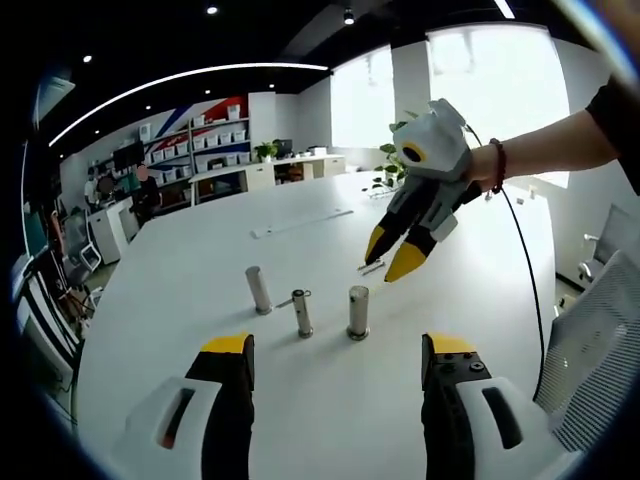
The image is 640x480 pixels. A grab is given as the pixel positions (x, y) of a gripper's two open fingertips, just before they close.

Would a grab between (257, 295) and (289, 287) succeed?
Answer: No

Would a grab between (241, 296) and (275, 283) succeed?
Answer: Yes

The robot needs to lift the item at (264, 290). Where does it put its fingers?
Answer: [[243, 294], [274, 285]]

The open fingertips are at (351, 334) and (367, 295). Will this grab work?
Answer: Yes

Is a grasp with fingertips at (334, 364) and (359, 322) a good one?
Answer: No

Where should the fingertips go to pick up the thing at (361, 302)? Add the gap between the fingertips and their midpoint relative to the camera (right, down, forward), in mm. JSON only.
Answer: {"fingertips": [[338, 302], [378, 325]], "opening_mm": 55, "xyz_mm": [26, 75, 217]}

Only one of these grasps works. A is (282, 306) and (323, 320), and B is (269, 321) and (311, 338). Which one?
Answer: A

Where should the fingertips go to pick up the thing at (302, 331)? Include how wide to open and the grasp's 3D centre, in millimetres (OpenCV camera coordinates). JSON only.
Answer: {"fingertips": [[292, 324], [311, 305]], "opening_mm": 35, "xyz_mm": [-33, 77, 219]}

